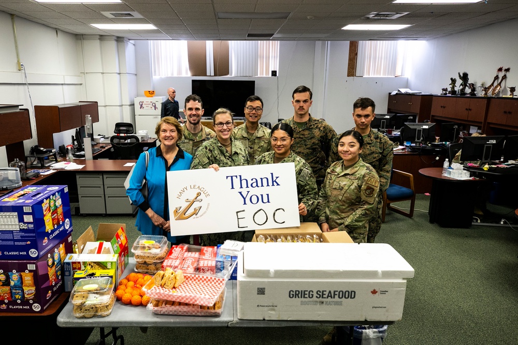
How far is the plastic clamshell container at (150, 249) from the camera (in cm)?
194.9
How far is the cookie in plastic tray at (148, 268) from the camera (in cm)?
195.5
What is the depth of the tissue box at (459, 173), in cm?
461.3
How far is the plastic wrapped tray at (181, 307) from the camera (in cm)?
158.7
